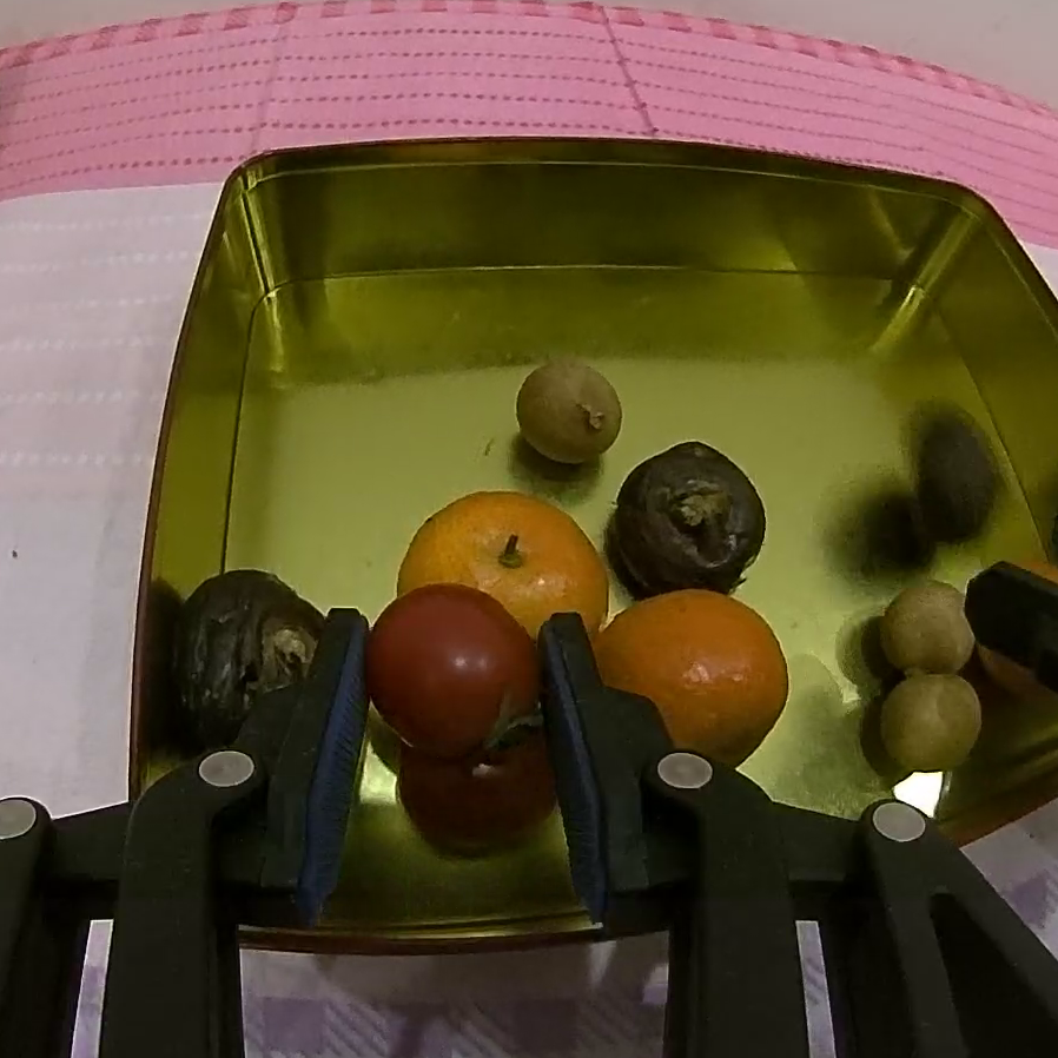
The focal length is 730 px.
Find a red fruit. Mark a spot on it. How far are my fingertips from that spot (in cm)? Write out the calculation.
Where the fingertips would meet: at (444, 629), depth ≈ 13.1 cm
Red fruit: at (449, 663), depth ≈ 10.4 cm
Ahead = object depth - fingertip depth = 10.4 - 13.1 = -2.7 cm
Right of the fingertips ≈ 0.1 cm
Down from the fingertips ≈ -0.2 cm
Straight-line distance = sqrt(ahead^2 + right^2 + down^2) = sqrt((-2.7)^2 + 0.1^2 + (-0.2)^2) = 2.7 cm
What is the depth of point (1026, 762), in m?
0.133
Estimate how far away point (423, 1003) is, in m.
0.114
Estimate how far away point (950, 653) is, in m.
0.132
